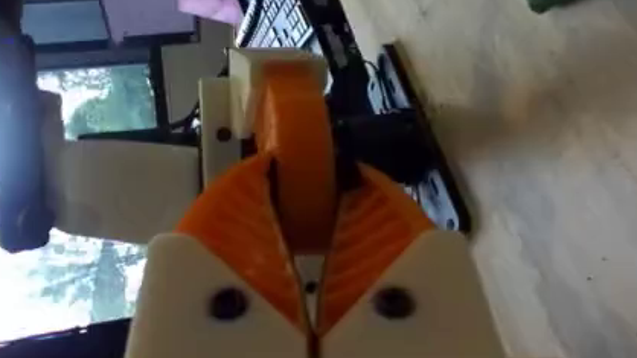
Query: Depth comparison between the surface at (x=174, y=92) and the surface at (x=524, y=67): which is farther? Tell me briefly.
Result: My answer is the surface at (x=174, y=92).
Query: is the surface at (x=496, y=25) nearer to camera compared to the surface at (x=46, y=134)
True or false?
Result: False
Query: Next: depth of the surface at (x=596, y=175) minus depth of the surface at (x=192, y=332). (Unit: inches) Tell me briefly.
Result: It's 6.4 in farther away.
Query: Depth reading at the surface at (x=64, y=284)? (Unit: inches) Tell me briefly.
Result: It's roughly 103.6 in from the lens.
